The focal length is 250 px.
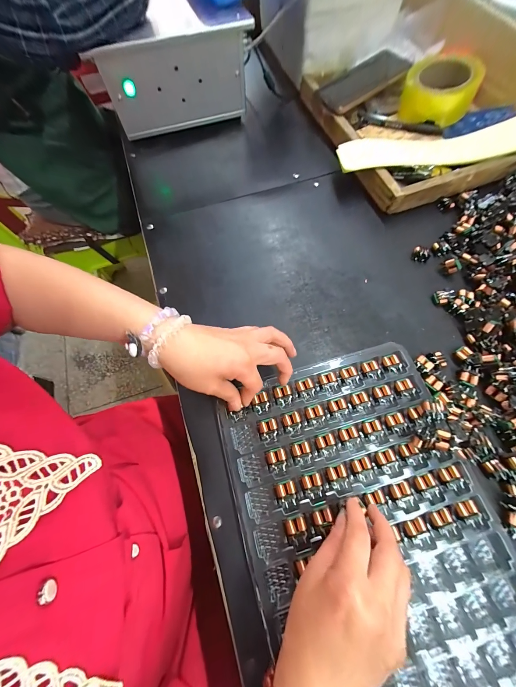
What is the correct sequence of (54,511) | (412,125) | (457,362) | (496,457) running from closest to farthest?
(54,511) < (496,457) < (457,362) < (412,125)

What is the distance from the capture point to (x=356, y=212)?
425 mm

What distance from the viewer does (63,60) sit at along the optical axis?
34.0 centimetres

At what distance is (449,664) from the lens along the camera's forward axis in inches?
8.61

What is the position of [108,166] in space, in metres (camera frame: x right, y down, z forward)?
(-0.339, -0.402, 0.570)

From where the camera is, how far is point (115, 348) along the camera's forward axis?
3.560 feet

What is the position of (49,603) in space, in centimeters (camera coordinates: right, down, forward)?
(-12.1, 15.1, 14.6)

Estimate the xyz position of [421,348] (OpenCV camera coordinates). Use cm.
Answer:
(21.3, 0.7, 32.8)

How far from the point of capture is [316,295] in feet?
1.177

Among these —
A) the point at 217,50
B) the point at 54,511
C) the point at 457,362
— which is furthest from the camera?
the point at 217,50

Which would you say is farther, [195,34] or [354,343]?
[195,34]

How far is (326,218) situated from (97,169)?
515 millimetres

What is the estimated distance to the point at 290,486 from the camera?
25.9 centimetres

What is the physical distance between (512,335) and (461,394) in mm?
101

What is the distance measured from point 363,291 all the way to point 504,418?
0.708 ft

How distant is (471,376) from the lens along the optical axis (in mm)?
301

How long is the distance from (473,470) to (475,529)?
0.054 metres

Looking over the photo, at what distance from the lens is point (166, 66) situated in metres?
0.392

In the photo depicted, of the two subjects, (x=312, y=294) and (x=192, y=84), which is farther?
(x=192, y=84)

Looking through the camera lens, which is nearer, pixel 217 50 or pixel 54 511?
pixel 54 511

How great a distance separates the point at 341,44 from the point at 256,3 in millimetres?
189

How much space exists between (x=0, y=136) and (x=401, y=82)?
2.513 feet

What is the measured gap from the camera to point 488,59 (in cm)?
48.6
